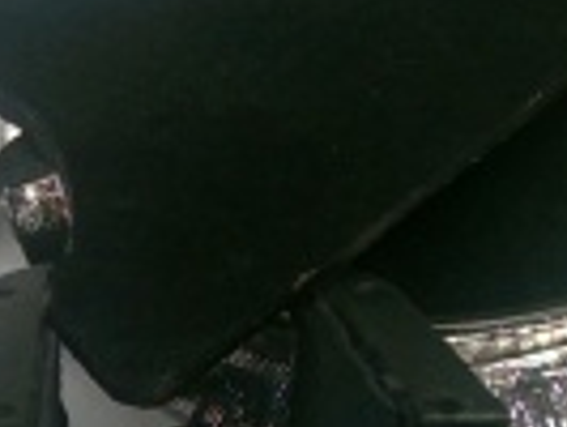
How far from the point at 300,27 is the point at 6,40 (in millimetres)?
35

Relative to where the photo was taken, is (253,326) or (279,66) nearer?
(253,326)

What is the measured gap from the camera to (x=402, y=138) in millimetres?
106

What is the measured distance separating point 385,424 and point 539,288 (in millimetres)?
63

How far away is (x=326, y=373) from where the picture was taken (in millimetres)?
85

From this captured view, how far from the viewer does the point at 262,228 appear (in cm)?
9.5

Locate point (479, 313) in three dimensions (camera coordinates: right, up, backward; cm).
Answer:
(2.5, -1.3, -12.8)

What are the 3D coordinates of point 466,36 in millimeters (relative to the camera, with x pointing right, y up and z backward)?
(22, 22, -122)

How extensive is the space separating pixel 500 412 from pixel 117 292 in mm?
36

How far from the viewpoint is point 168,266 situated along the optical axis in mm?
90

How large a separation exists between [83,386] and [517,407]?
57 millimetres

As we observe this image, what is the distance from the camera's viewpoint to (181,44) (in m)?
0.109

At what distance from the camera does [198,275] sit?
0.295 ft

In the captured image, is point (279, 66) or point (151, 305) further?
point (279, 66)

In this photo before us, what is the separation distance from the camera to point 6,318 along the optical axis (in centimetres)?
8.1

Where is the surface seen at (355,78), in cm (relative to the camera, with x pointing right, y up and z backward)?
(0.8, 1.5, -11.1)

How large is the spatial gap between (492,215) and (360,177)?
3.9 cm

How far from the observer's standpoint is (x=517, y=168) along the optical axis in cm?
13.3

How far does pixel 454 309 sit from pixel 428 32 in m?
0.035

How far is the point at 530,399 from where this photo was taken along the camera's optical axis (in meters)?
0.125
